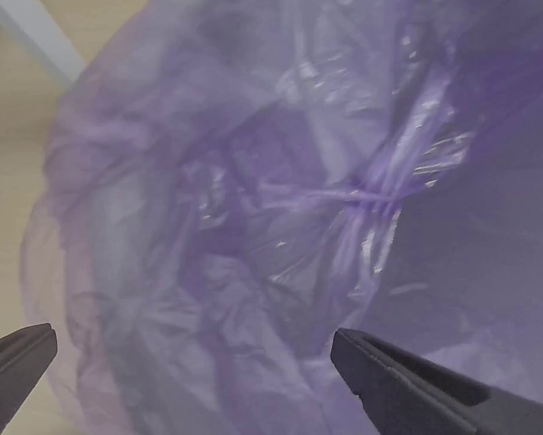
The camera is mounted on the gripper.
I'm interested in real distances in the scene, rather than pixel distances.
Q: Determine the distance from the point at (35, 269) to the point at (15, 343). A rough figure will do.
A: 26 cm.
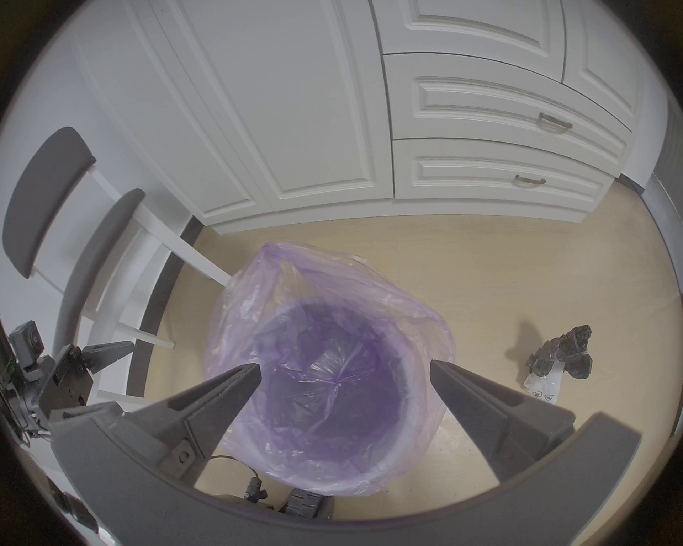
Q: Determine the distance from the point at (416, 279) to the point at (297, 178). A rough figure will do.
A: 43 cm.
